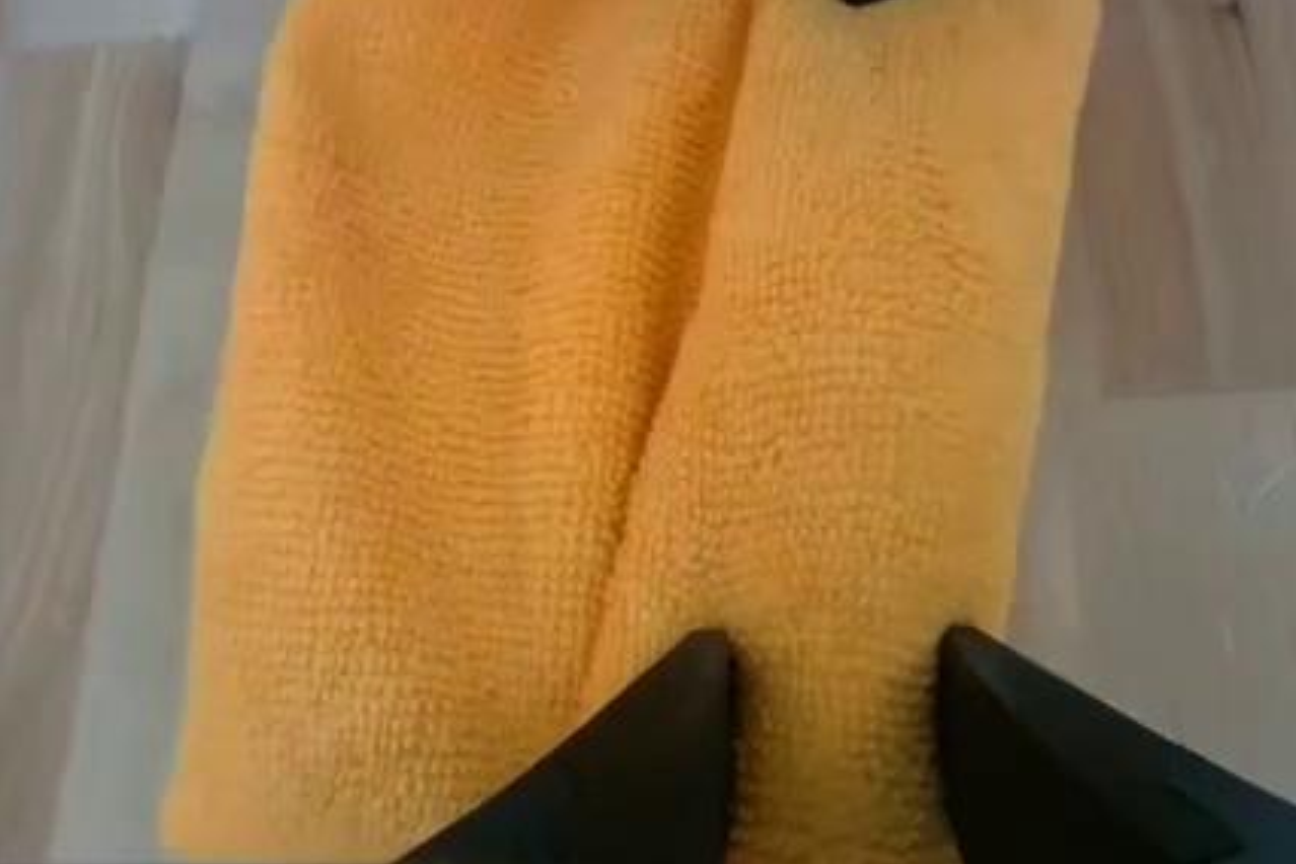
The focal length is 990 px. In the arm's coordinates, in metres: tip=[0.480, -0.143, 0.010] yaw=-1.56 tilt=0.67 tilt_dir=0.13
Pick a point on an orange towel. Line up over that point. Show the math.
Orange towel: at (634, 403)
Where the gripper would land: (823, 675)
Offset right in the image: about -0.022 m
Offset up in the image: about 0.033 m
Image right, in the arm's axes = (cos(yaw), sin(yaw)) = (cos(-1.56), sin(-1.56)) = (0.011, -1.000)
Image up, in the arm's axes = (-sin(yaw), cos(yaw)) = (1.000, 0.011)
Move = offset right * image right + offset up * image up = -0.022 * (0.011, -1.000) + 0.033 * (1.000, 0.011) = (0.033, 0.022) m
Target = tip + move = (0.480, -0.143) + (0.033, 0.022) = (0.513, -0.121) m
Distance to move = sqrt(0.033^2 + 0.022^2) = 0.040 m
Lined up to begin with (within 0.02 m)? 0.040 >= 0.02, so no
